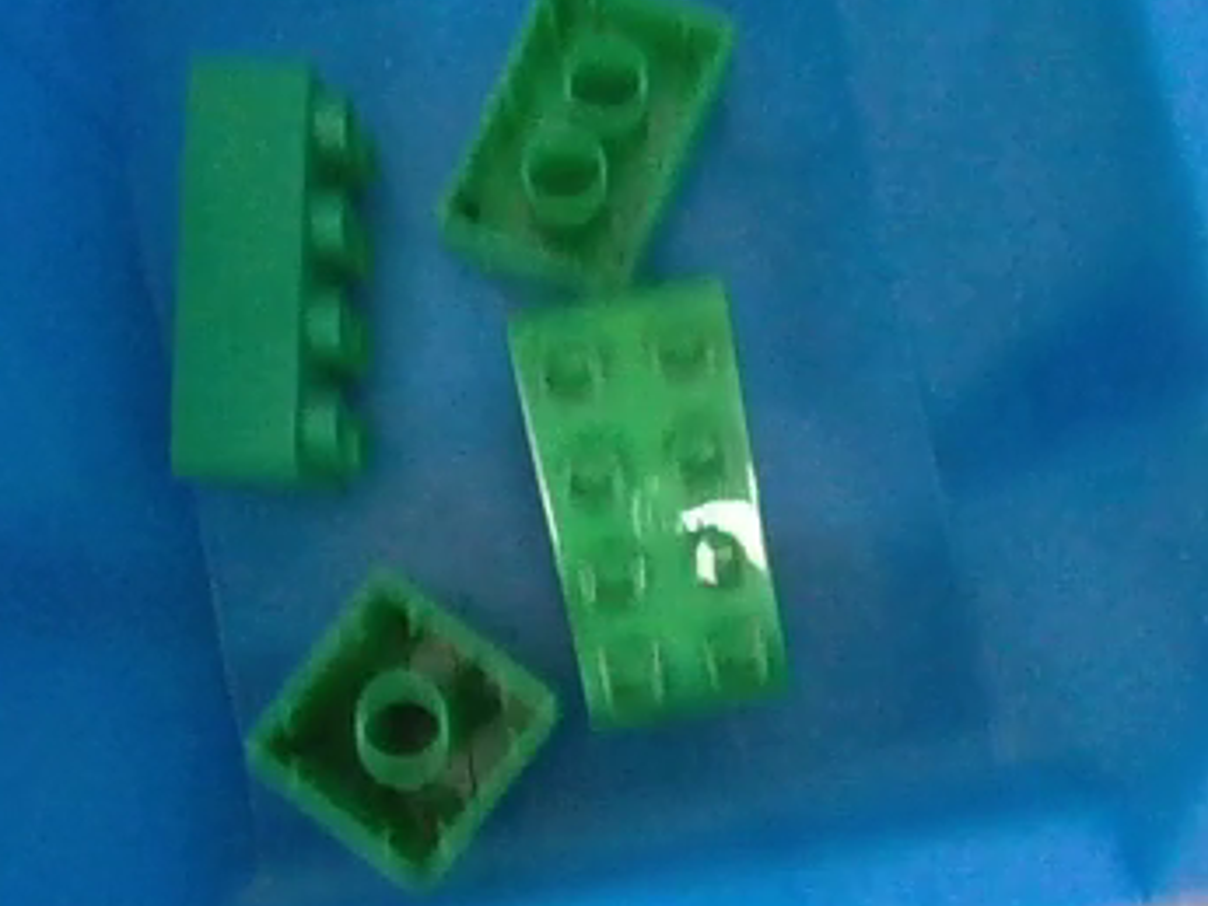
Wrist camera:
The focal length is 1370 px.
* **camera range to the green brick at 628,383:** 19.7 centimetres.
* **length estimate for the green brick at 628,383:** 6.3 centimetres.
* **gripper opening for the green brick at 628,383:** 3.1 centimetres.
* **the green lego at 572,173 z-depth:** 22.3 centimetres.
